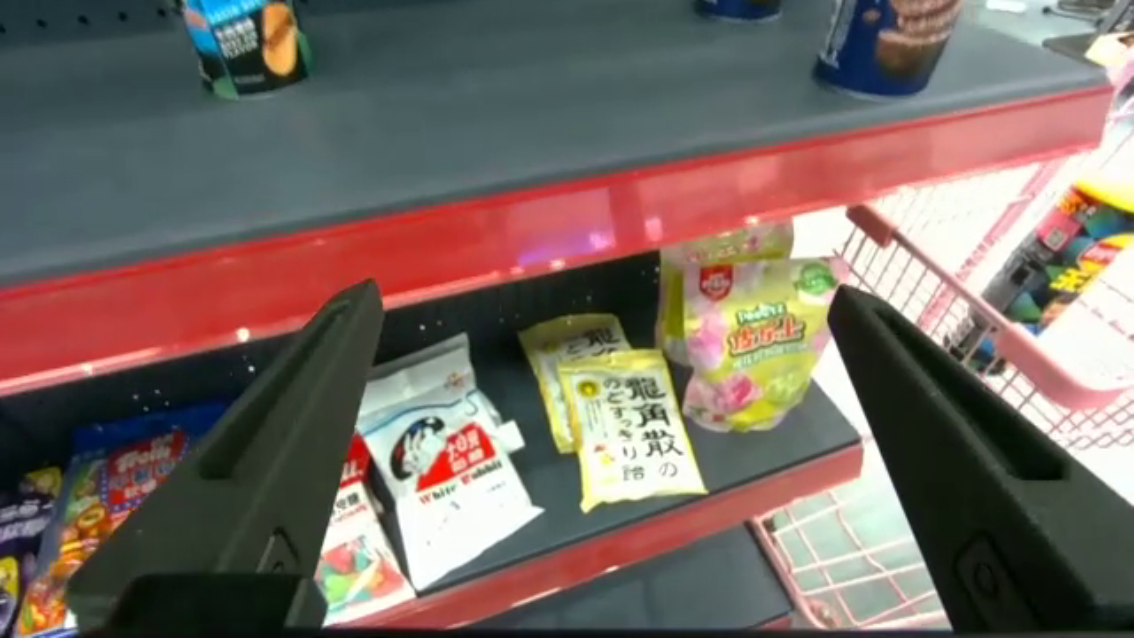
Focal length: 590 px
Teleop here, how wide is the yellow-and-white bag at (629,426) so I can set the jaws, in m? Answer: 0.124 m.
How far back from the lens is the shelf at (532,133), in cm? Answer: 30.3 cm.
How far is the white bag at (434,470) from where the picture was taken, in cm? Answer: 58.2 cm.
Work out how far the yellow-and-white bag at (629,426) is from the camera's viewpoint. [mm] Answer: 639 mm.
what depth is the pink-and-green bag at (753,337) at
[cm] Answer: 59.4 cm.
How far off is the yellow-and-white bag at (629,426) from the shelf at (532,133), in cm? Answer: 40.4 cm.
